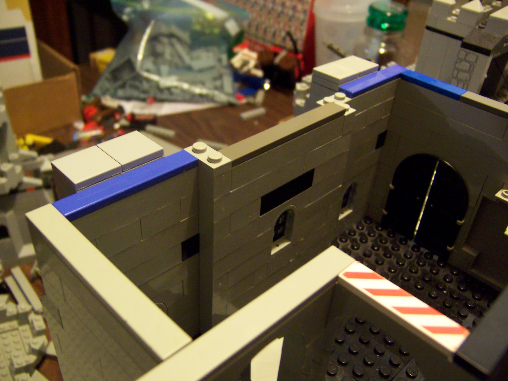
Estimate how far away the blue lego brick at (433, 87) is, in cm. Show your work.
Edges: (401, 73), (461, 94)
True size ~ 3.1 cm
Apparent size = sqrt((461 - 401)**2 + (94 - 73)**2) = 64 px
Focal length ~ 480 px
Distance = focal length * true size / apparent size = 480 * 3.1 / 64 = 23.2 cm
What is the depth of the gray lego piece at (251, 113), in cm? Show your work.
Edges: (240, 117), (265, 109)
True size ~ 4.4 cm
Apparent size = sqrt((265 - 240)**2 + (117 - 109)**2) = 26 px
Distance = focal length * true size / apparent size = 480 * 4.4 / 26 = 81.2 cm
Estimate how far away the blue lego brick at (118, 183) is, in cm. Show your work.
Edges: (60, 212), (193, 155)
True size ~ 4.6 cm
Apparent size = sqrt((193 - 60)**2 + (212 - 155)**2) = 145 px
Distance = focal length * true size / apparent size = 480 * 4.6 / 145 = 15.2 cm
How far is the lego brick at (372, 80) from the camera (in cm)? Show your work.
Edges: (342, 92), (405, 67)
True size ~ 3.3 cm
Apparent size = sqrt((405 - 342)**2 + (92 - 67)**2) = 68 px
Distance = focal length * true size / apparent size = 480 * 3.3 / 68 = 23.3 cm
